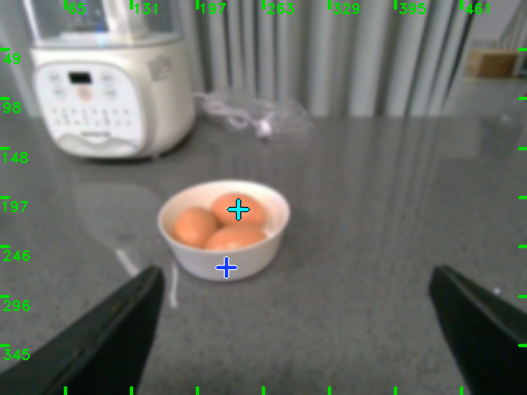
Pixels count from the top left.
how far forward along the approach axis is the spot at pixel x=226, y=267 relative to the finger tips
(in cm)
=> 12.9 cm.
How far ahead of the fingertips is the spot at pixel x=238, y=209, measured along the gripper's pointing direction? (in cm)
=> 19.6 cm.
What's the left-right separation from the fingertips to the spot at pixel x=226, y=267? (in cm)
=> Left by 3.9 cm.
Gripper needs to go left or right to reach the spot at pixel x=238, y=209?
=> Left.
